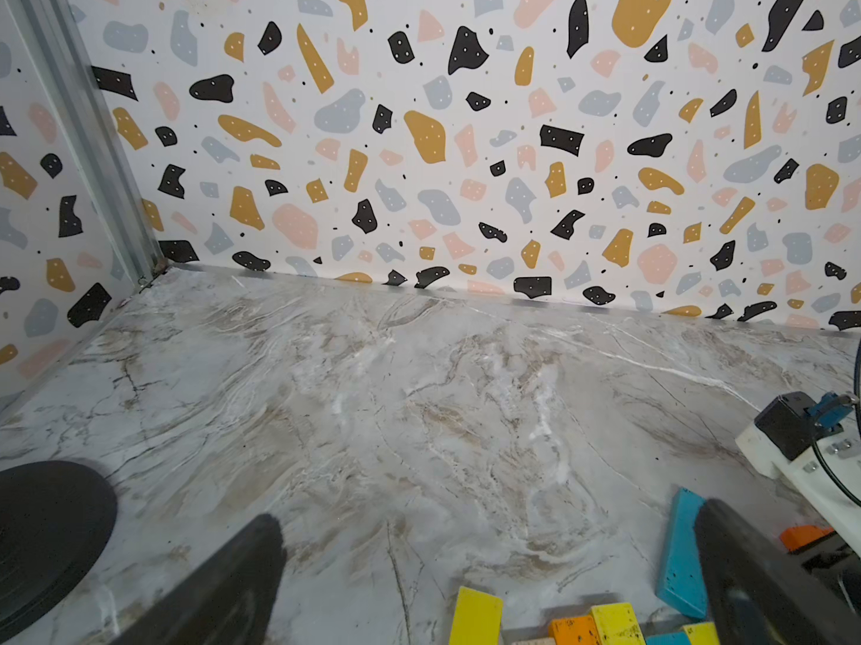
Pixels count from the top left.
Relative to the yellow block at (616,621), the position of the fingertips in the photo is higher.
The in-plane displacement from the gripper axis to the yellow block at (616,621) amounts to 3.7 inches right and 8.0 inches down.
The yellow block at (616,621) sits 9.4 inches from the gripper's fingertips.
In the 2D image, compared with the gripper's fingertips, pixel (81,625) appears lower.
